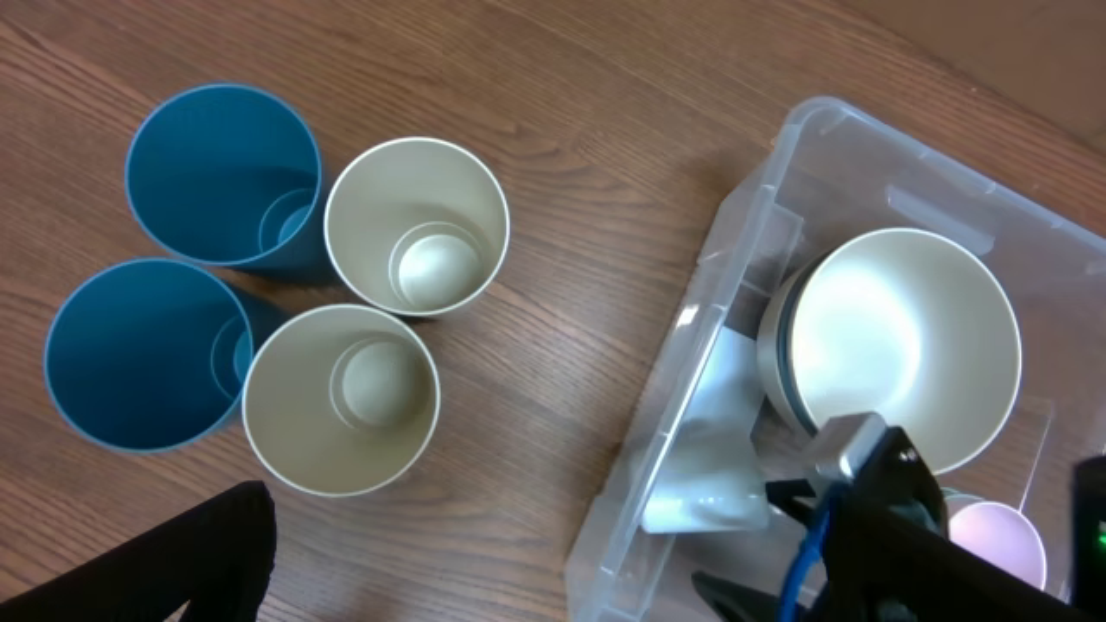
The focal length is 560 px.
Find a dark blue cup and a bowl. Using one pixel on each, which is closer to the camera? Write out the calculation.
Dark blue cup: pixel (225, 163), depth ≈ 33.1 cm
Bowl: pixel (889, 339), depth ≈ 45.0 cm
Comparison: 33.1 < 45.0
Answer: dark blue cup
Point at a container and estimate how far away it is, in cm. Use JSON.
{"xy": [851, 180], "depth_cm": 40.4}
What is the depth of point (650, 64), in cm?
48.2
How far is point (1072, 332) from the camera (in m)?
0.394
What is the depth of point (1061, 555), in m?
0.345
